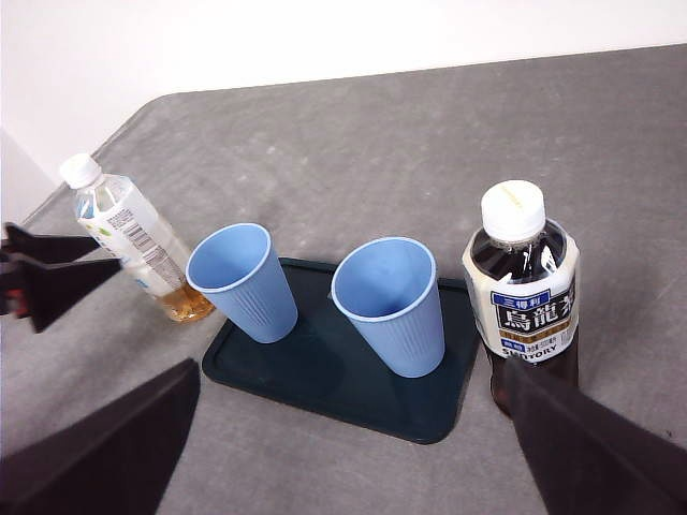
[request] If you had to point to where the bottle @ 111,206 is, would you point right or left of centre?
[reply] Left.
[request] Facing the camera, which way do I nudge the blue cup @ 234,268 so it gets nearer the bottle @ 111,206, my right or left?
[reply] Right.
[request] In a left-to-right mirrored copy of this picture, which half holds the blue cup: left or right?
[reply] Right.
